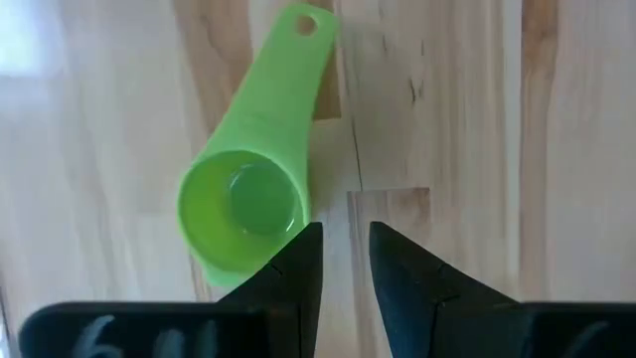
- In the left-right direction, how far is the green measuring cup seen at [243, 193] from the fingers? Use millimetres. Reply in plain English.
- Around 53 millimeters to the left.
